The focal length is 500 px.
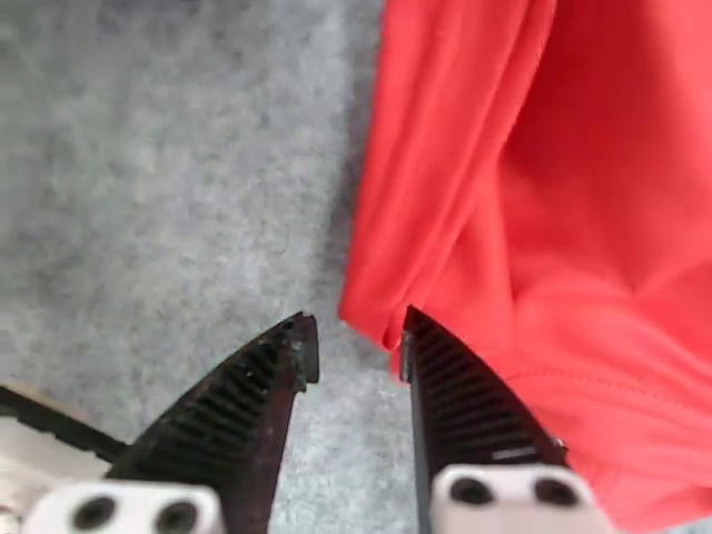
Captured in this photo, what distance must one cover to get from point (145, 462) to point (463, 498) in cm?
5.0

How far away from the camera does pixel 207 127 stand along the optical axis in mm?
138

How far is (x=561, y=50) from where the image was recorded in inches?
4.82

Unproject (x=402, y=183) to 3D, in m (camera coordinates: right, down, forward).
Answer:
(0.014, -0.020, 0.132)

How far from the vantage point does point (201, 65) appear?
0.428 ft

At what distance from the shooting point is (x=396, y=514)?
20.7 centimetres

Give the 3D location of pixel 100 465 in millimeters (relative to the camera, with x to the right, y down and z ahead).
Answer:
(-90, 74, 184)

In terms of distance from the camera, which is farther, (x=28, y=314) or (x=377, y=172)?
(x=28, y=314)

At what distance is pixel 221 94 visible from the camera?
0.439 ft

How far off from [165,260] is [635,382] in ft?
0.465

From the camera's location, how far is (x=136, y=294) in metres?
0.161

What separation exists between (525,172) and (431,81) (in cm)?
3.8

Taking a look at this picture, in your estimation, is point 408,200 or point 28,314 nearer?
point 408,200

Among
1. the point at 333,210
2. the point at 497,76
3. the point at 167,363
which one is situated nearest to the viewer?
the point at 497,76

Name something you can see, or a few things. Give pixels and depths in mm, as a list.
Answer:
- red shirt (501, 223): 143 mm

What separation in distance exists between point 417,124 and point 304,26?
0.037 m

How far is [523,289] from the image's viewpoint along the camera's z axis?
0.147 meters

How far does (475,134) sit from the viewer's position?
0.429ft
